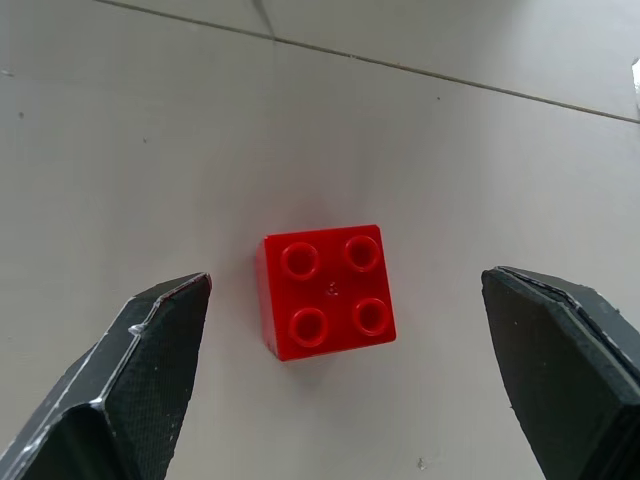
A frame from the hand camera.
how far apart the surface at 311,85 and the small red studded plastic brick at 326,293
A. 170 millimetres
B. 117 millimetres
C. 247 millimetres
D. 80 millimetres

D

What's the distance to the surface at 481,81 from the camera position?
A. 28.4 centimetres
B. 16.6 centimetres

B

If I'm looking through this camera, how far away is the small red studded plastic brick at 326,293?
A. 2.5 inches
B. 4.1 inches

B

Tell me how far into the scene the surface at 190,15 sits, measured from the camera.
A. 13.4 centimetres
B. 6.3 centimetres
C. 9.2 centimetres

A

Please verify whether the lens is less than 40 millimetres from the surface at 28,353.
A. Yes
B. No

B

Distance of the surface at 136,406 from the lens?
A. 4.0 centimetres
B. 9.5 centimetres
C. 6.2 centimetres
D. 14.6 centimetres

C

